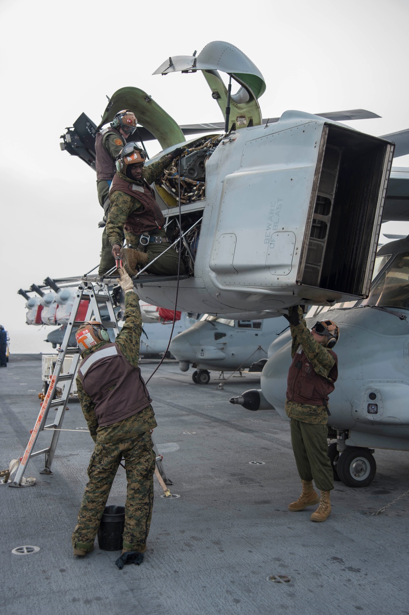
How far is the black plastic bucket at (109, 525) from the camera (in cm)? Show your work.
Opposite edges: (112, 505), (109, 551)
True size ≈ 34.6 cm
Apparent size = √((112 − 109)² + (551 − 505)²) = 46 px
Focal length ≈ 490 px
Distance from the camera = focal length × true size ÷ apparent size = 490 × 34.6 ÷ 46 = 368.6 cm
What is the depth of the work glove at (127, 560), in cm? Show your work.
Opposite edges: (115, 563), (143, 555)
True size ≈ 20.8 cm
Apparent size = √((143 − 115)² + (563 − 555)²) = 29 px
Distance from the camera = focal length × true size ÷ apparent size = 490 × 20.8 ÷ 29 = 351.4 cm
